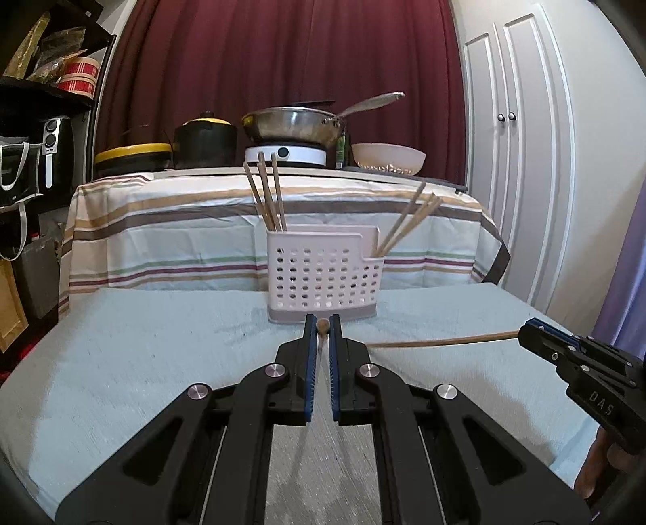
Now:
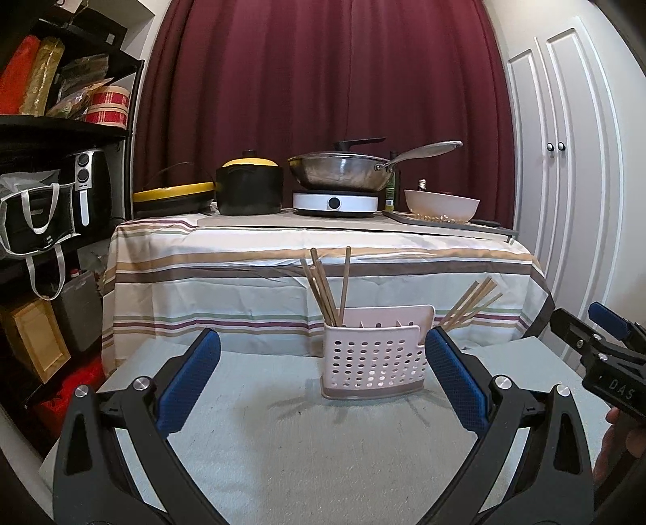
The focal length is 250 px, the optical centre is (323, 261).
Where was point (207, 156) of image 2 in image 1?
[167, 125]
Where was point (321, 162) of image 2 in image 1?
[272, 116]
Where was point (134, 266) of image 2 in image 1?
[92, 223]
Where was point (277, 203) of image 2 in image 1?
[230, 159]
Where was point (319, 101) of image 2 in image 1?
[276, 74]
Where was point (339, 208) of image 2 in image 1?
[288, 157]
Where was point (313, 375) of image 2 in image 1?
[260, 305]
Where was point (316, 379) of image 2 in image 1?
[263, 308]
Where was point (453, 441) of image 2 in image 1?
[415, 361]
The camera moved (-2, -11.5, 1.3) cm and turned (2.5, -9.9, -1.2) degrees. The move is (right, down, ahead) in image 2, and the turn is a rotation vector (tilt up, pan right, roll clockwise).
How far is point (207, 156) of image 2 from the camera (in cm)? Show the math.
Same point in image 1: (167, 125)
Lens distortion: too large to triangulate
Estimated depth ≈ 93.0 cm
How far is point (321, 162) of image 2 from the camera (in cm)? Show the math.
Same point in image 1: (272, 116)
Lens distortion: too large to triangulate
Estimated depth ≈ 59.2 cm
